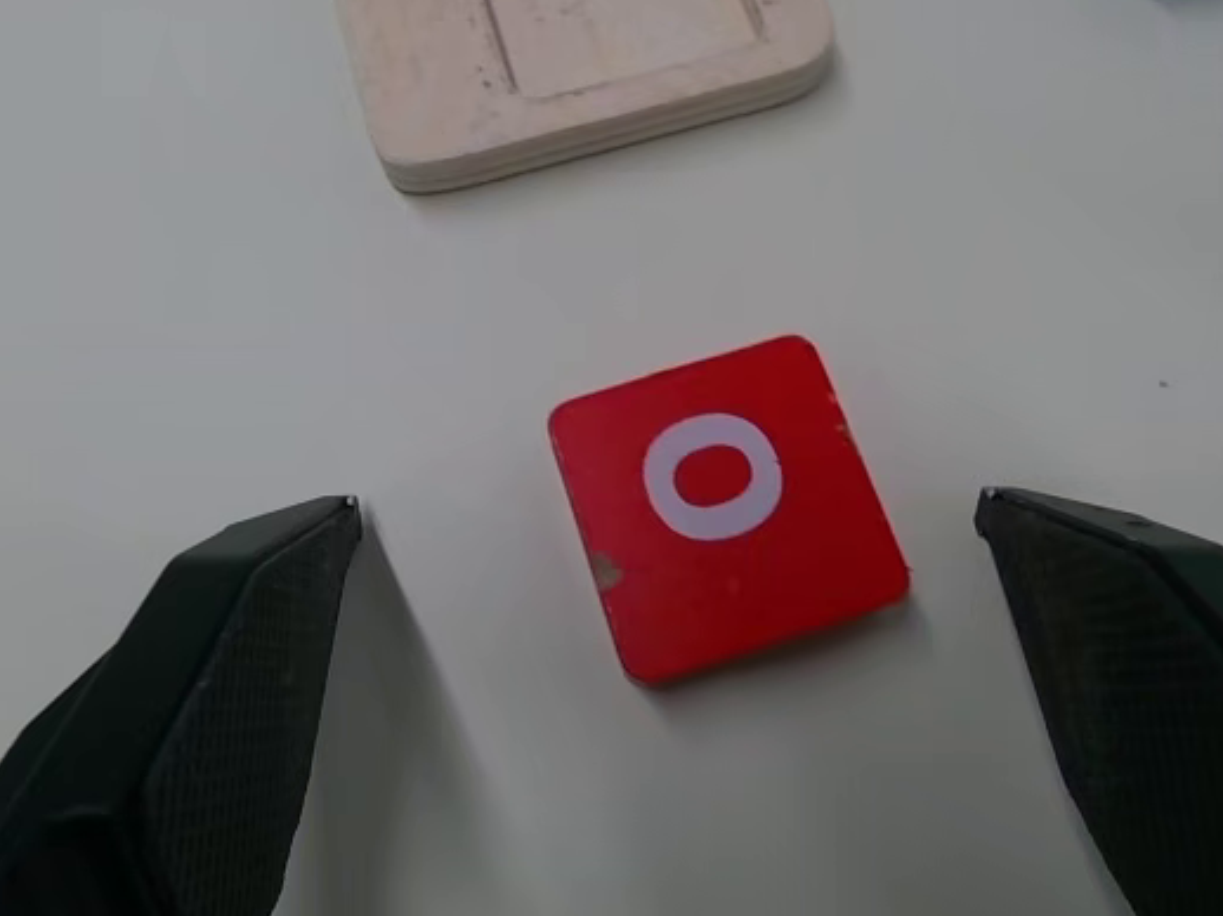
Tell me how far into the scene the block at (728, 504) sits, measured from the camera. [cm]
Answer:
Its depth is about 9.4cm.
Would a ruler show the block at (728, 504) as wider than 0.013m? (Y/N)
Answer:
Y
